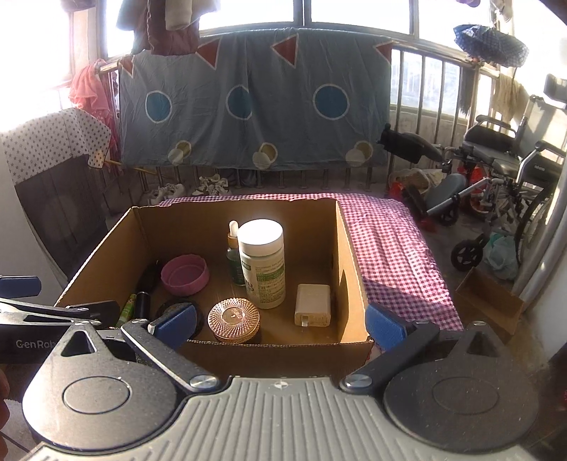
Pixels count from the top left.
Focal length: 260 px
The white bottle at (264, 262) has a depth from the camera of 10.8 in.
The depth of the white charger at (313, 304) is 11.5 in.
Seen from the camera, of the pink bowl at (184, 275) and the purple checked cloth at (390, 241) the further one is the purple checked cloth.
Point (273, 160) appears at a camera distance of 58.7 in.
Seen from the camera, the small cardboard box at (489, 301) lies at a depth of 30.2 in.
